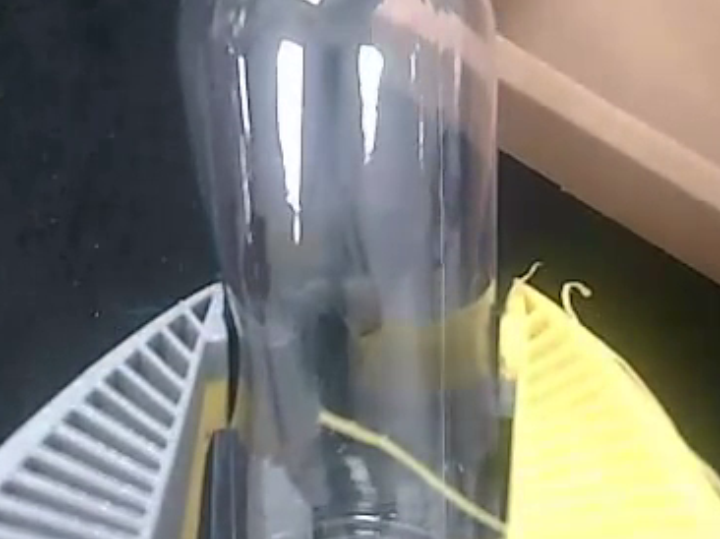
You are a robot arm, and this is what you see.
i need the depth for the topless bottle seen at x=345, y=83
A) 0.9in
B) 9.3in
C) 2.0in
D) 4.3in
D
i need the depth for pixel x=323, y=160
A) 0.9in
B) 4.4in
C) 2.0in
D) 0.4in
B
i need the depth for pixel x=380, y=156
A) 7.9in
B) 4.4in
B
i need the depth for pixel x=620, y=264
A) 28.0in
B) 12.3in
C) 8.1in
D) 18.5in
C
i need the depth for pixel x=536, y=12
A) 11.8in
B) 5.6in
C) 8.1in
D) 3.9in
C
